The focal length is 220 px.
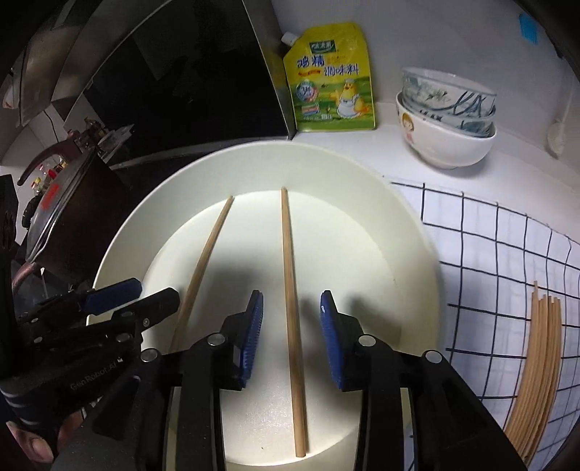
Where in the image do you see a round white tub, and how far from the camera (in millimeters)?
(290, 156), 189 millimeters

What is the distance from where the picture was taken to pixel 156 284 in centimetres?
20.9

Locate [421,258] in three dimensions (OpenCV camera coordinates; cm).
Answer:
(7.4, 0.7, 11.2)

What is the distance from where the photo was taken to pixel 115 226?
0.726ft

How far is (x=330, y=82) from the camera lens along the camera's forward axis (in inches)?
10.09

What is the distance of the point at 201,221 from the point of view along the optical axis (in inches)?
9.32

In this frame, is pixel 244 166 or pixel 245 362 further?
pixel 244 166

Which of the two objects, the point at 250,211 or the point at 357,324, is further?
the point at 250,211

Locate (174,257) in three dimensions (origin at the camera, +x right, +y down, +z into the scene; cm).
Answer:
(-12.8, 1.1, 22.1)

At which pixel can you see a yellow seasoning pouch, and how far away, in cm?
(332, 80), 25.3 cm

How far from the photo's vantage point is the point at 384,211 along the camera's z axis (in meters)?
0.14

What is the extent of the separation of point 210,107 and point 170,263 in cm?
25.7

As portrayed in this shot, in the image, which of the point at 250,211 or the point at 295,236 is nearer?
the point at 295,236

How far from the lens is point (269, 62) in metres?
0.22

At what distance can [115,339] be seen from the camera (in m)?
0.07

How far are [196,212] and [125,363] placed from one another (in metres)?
0.20

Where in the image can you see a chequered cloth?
(489, 254)

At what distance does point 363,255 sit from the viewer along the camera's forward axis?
0.566 feet

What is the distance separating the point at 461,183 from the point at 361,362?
268 mm

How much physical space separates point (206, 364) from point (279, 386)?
0.321 ft
